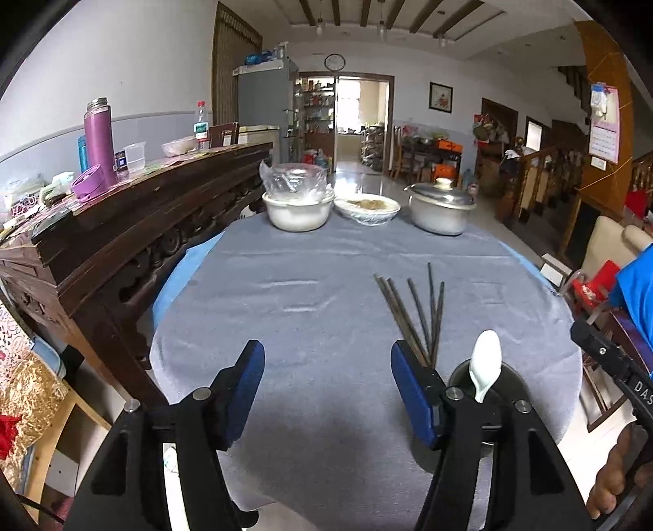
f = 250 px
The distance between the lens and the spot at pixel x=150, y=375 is 15 in.
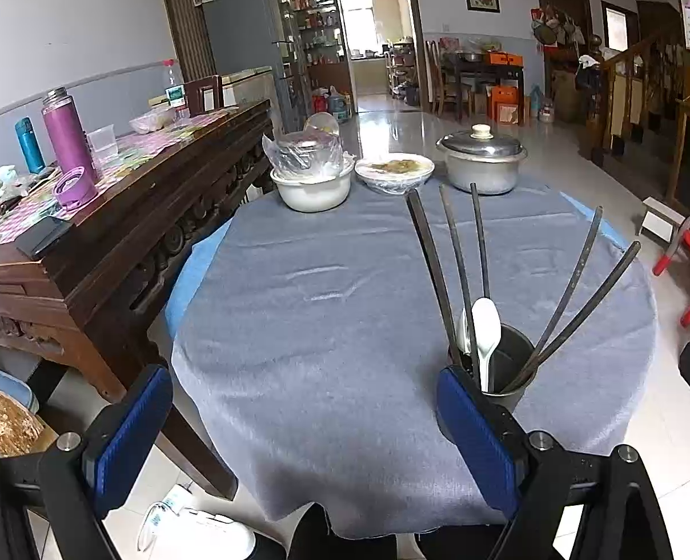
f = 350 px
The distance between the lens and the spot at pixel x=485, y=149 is 27 in.
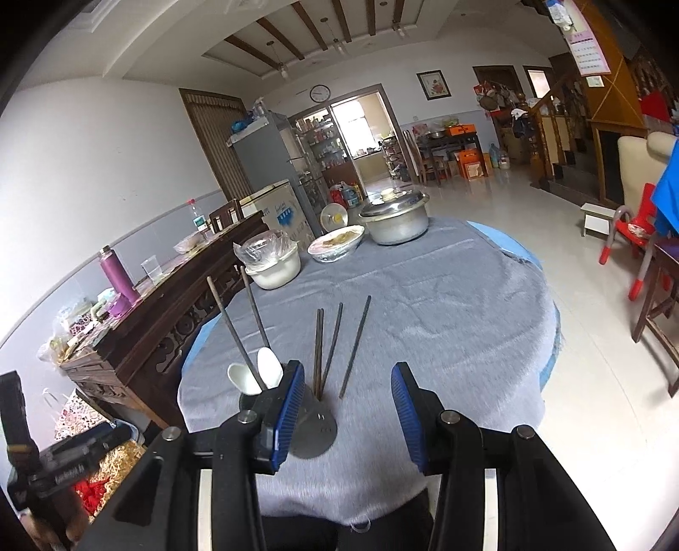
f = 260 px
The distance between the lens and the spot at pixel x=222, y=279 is 34 in.
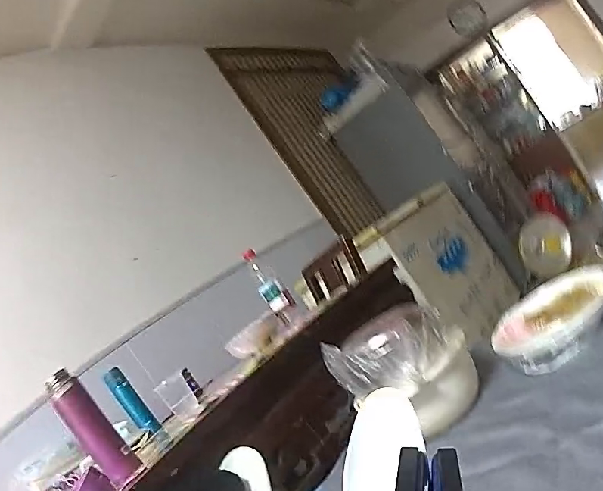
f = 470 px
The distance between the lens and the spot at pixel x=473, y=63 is 169 in.
